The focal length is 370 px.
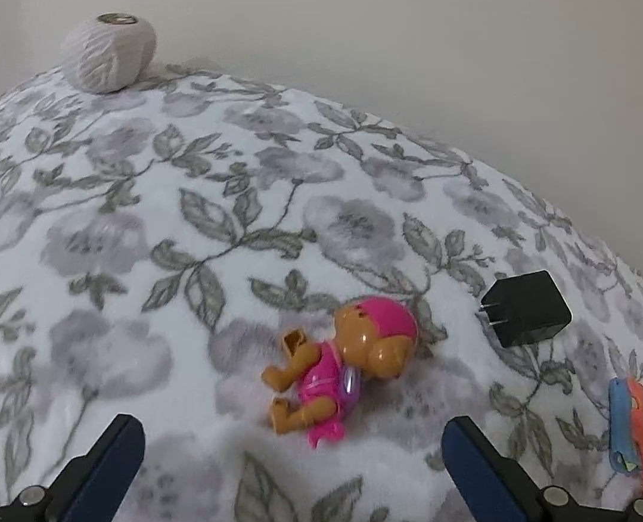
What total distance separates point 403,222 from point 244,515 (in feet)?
0.70

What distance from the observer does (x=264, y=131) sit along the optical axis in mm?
309

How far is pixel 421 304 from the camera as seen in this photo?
215mm

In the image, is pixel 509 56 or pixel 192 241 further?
pixel 509 56

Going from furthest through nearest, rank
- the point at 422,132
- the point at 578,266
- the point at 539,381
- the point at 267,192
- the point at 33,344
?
the point at 422,132
the point at 578,266
the point at 267,192
the point at 539,381
the point at 33,344

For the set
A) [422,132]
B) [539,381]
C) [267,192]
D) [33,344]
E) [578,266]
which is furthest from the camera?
[422,132]

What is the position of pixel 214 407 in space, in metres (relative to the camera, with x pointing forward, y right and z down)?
(0.148, -0.047, 0.064)

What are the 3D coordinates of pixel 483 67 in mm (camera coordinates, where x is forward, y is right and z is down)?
(327, 175, -214)

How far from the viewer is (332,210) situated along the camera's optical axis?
0.834 ft

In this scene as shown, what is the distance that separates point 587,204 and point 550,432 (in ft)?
1.02

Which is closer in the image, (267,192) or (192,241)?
(192,241)

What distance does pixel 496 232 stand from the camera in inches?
11.33

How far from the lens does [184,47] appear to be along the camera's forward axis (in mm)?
419

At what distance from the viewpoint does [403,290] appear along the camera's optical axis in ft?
0.72

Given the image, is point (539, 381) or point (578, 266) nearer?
point (539, 381)

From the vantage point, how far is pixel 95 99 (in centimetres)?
31.8

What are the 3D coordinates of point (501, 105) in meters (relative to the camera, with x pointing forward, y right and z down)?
(0.344, 0.198, -0.177)

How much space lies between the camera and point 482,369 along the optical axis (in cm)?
19.4

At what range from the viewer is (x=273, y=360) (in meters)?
0.17

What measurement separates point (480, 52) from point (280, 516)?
427 mm

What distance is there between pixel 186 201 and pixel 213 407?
0.14 m

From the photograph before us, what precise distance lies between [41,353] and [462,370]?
22.8 cm
